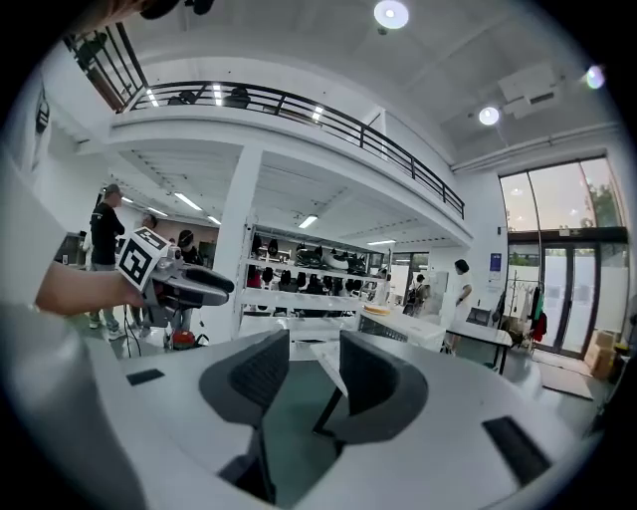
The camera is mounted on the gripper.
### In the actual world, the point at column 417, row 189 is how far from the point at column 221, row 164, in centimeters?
321

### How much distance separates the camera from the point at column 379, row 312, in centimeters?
72

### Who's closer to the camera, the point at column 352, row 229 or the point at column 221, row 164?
point at column 221, row 164

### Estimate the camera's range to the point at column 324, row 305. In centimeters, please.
182

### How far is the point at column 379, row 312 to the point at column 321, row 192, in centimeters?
253

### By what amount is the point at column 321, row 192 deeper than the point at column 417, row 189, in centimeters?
66

